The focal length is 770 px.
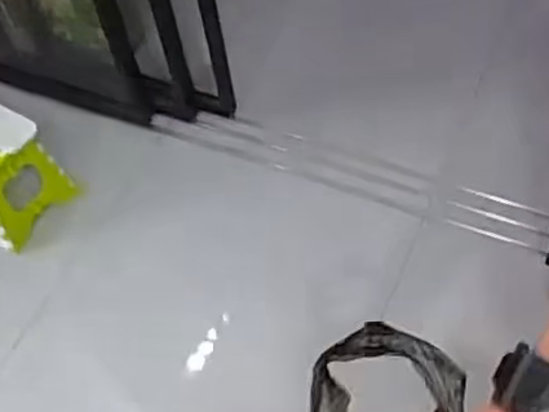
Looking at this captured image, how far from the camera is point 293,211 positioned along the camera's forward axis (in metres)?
1.65

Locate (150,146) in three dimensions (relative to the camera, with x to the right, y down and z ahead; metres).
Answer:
(-0.242, -0.119, 1.661)

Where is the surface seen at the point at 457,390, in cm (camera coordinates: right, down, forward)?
(14.5, 14.5, 58.4)

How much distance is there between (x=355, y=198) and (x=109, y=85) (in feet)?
2.21

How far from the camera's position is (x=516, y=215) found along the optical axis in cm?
151.6

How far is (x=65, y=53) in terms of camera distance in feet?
6.13

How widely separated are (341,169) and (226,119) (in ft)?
0.93

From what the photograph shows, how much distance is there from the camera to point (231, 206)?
1.66 metres

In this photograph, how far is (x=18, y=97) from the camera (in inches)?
66.61

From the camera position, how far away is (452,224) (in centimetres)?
155.3

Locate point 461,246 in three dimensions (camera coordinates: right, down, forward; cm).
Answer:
(39.6, 8.5, 156.6)

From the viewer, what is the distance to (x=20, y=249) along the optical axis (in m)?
1.56

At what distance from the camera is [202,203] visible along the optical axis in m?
1.65

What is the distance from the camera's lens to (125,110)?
1.77 m
